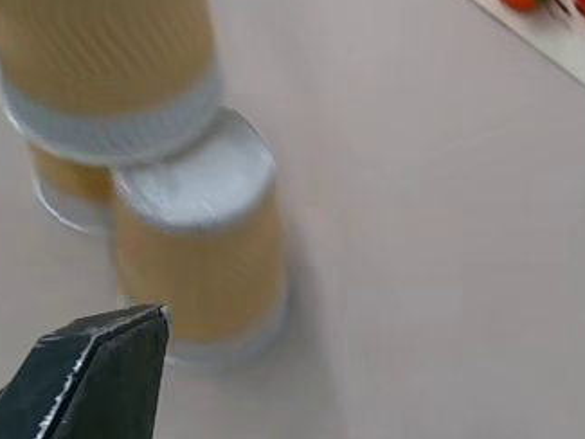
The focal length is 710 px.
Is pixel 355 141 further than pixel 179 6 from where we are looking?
Yes

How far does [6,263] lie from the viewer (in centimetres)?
31.3

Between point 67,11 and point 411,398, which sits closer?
point 67,11

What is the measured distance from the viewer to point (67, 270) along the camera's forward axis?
1.030ft

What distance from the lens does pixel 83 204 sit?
0.31 metres

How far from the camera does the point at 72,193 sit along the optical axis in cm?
30.6

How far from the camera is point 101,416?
0.240ft

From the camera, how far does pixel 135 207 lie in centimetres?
23.5

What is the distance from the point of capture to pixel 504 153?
0.38 metres

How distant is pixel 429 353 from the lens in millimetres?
302

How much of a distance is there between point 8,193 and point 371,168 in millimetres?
175

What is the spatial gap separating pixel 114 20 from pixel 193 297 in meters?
0.10

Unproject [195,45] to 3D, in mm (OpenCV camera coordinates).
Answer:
(-30, -54, 230)

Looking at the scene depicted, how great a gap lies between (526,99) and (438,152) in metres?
0.07

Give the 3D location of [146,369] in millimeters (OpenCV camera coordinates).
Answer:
(-19, 19, 91)

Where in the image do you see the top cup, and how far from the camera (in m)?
[98,9], 0.201 m

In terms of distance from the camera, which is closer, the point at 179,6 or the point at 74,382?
the point at 74,382

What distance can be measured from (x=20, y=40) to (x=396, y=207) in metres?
0.20
